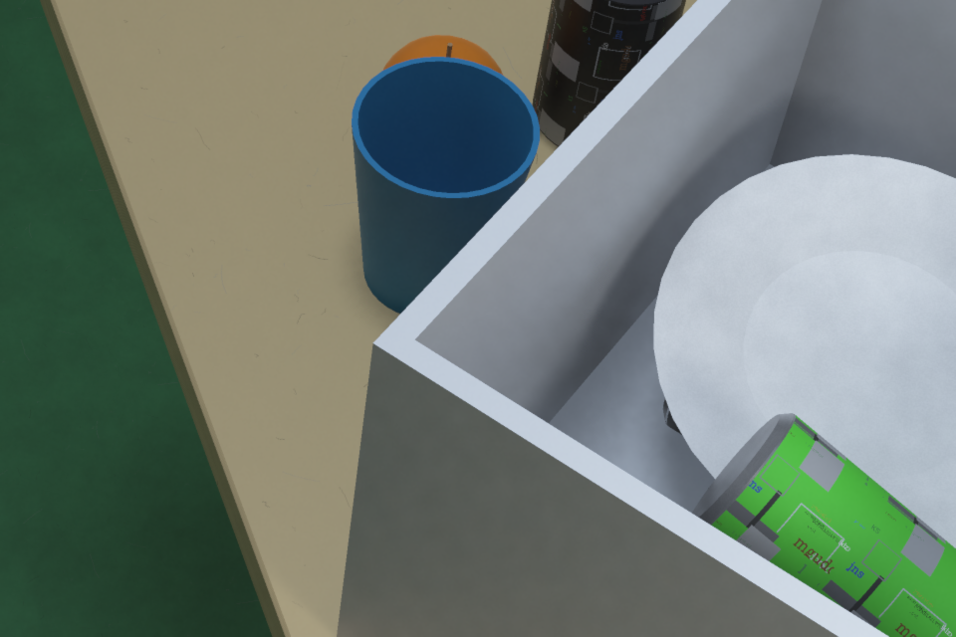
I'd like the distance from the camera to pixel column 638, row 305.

113.4 cm.

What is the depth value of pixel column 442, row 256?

108.6 cm.

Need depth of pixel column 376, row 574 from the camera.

96.3 cm.

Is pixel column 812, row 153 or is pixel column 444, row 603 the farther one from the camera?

Pixel column 812, row 153.

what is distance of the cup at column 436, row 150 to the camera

113.4 cm.

